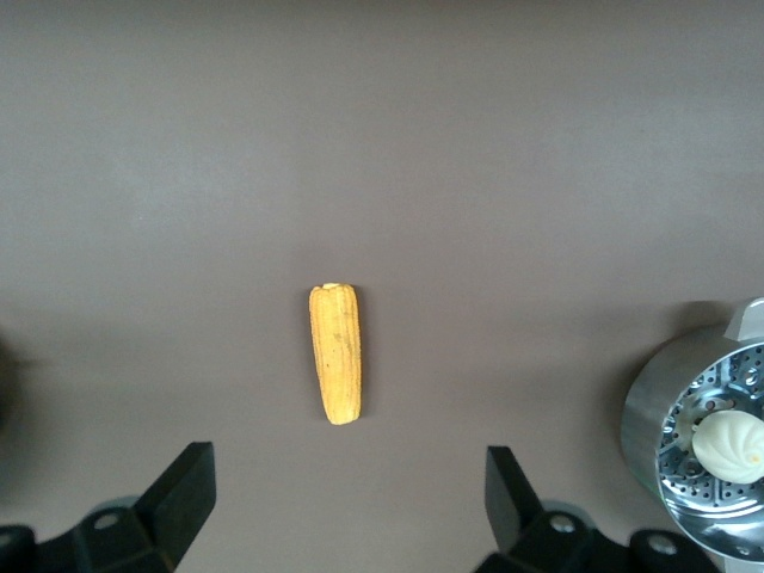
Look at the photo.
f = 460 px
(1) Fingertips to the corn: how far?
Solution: 322 millimetres
